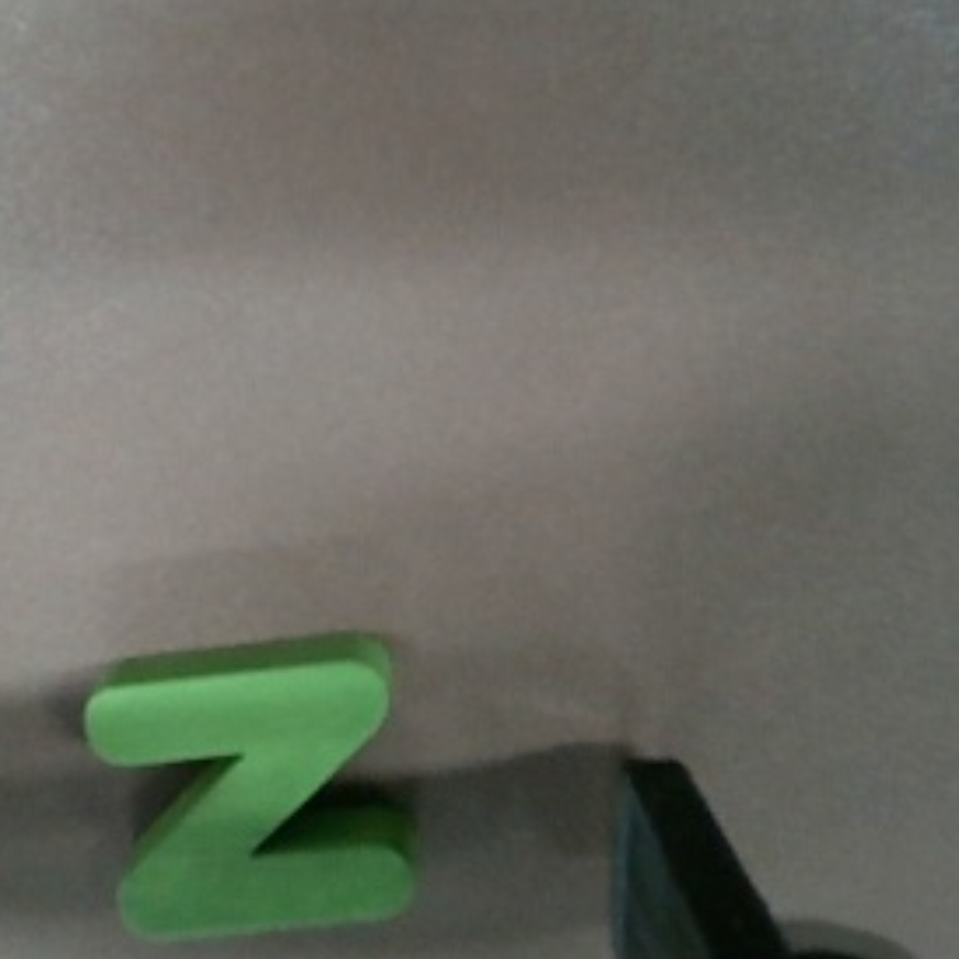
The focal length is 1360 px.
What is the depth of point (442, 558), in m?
0.144
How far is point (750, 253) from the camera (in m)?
0.137
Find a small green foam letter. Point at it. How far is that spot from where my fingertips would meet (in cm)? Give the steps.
Where the fingertips would meet: pixel (216, 822), depth ≈ 16.4 cm
Small green foam letter: pixel (239, 862), depth ≈ 14.2 cm
Ahead = object depth - fingertip depth = 14.2 - 16.4 = -2.2 cm
Right of the fingertips ≈ 0.4 cm
Down from the fingertips ≈ -0.4 cm
Distance = √(ahead² + right² + down²) = √((-2.2)² + 0.4² + (-0.4)²) = 2.3 cm
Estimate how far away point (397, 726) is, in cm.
14.7
